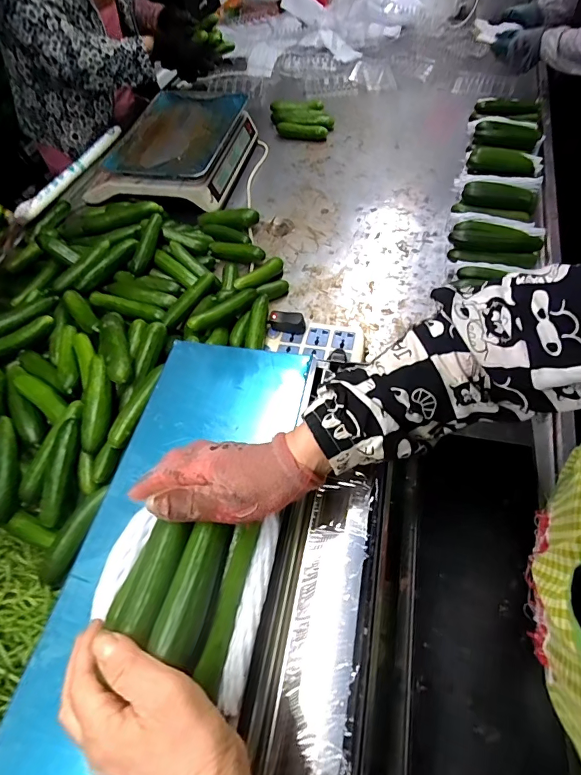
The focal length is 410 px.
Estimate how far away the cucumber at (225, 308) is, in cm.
65.3
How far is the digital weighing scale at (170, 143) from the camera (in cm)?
94.5
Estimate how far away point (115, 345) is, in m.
0.57
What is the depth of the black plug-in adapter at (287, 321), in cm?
65.9
